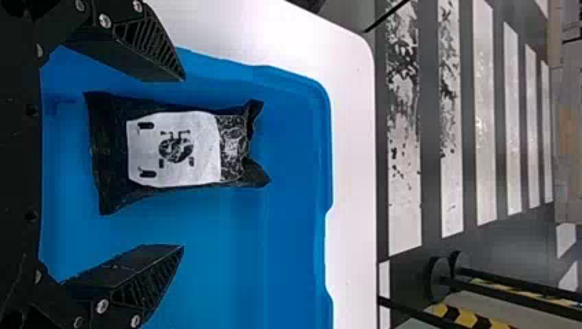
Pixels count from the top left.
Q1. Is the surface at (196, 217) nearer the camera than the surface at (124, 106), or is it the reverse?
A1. the surface at (124, 106)

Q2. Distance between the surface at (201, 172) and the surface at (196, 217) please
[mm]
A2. 69 mm

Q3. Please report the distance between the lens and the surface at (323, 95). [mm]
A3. 273 mm

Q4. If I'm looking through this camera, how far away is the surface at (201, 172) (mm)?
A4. 226 mm

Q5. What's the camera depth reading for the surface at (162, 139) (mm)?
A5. 215 mm

